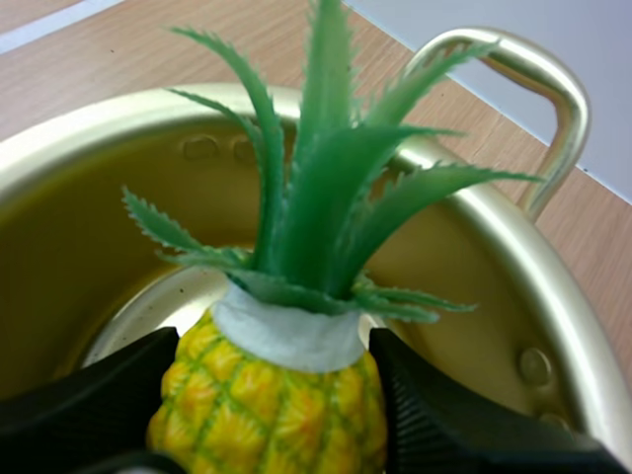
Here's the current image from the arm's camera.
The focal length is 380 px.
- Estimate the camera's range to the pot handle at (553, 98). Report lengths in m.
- Looking through the camera, the pot handle at (553, 98) is about 0.094 m away.
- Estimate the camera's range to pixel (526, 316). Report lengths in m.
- Looking through the camera, pixel (526, 316) is about 0.092 m away.
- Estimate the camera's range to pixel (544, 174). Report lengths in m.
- Looking through the camera, pixel (544, 174) is about 0.103 m away.
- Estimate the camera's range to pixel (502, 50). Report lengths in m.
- Looking through the camera, pixel (502, 50) is about 0.096 m away.
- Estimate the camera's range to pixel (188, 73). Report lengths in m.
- Looking through the camera, pixel (188, 73) is about 0.197 m away.
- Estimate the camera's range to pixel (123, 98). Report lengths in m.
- Looking through the camera, pixel (123, 98) is about 0.096 m away.
